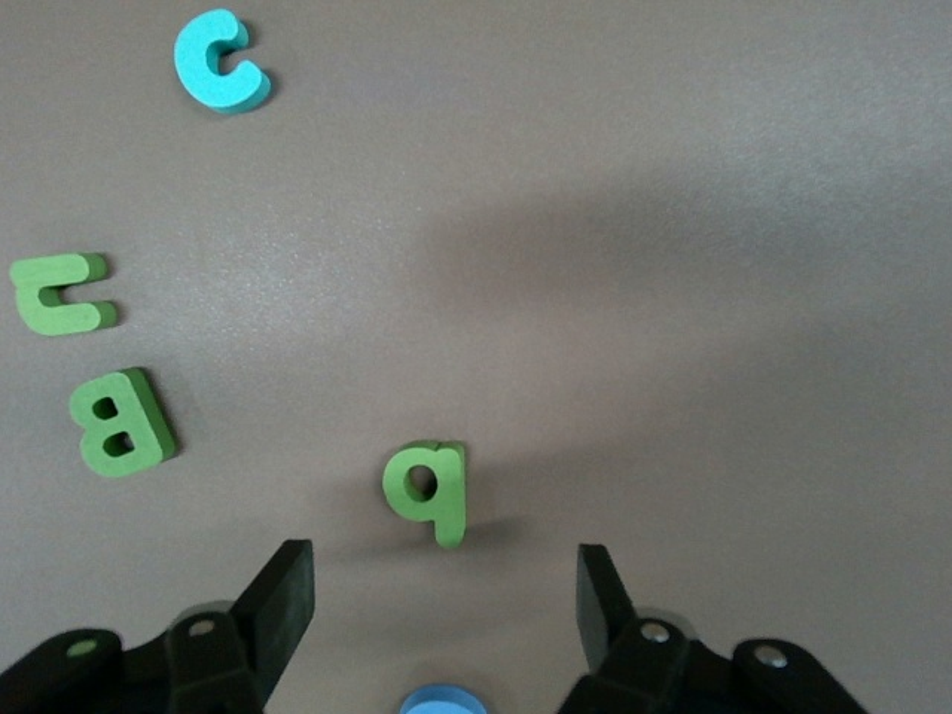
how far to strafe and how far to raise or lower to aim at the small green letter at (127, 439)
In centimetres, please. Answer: Left by 10.3 cm; up by 3.6 cm
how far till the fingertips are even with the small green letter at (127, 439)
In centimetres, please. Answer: 2.2 cm
